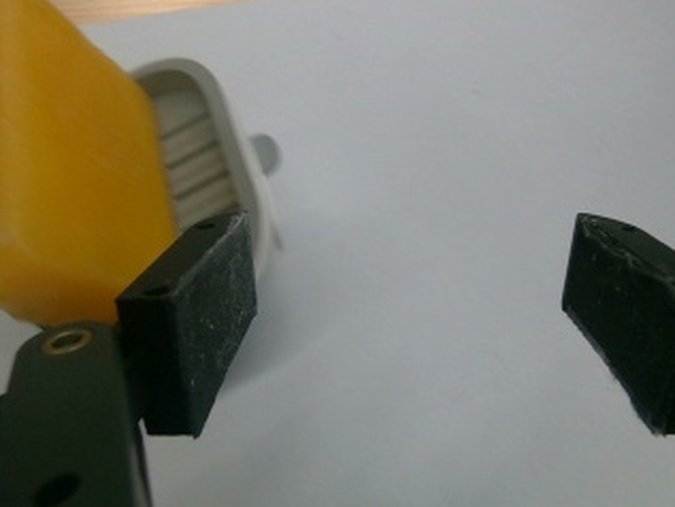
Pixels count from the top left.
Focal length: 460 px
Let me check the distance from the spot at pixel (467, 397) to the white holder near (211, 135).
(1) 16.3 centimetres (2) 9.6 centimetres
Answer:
(1) 16.3 centimetres
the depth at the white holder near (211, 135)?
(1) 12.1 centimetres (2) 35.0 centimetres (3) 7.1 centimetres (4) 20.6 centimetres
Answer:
(4) 20.6 centimetres
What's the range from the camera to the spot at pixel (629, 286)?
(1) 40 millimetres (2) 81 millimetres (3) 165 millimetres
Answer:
(2) 81 millimetres
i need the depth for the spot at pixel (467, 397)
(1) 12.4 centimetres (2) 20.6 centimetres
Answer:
(2) 20.6 centimetres
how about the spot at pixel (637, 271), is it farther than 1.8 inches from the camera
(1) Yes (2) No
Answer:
(1) Yes
